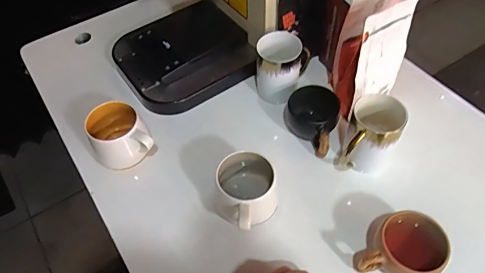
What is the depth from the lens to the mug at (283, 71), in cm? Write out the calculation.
Opposite edges: (282, 30), (282, 103)
True size across the view ≈ 12.3 cm
Apparent size = 103 - 30 = 73 px
Focal length ≈ 390 px
Distance from the camera = focal length * true size / apparent size = 390 * 12.3 / 73 = 65.7 cm
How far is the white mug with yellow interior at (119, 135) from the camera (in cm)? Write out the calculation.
Opposite edges: (103, 102), (132, 166)
True size across the view ≈ 10.8 cm
Apparent size = sqrt((132 - 103)^2 + (166 - 102)^2) = 70 px
Distance from the camera = focal length * true size / apparent size = 390 * 10.8 / 70 = 60.2 cm
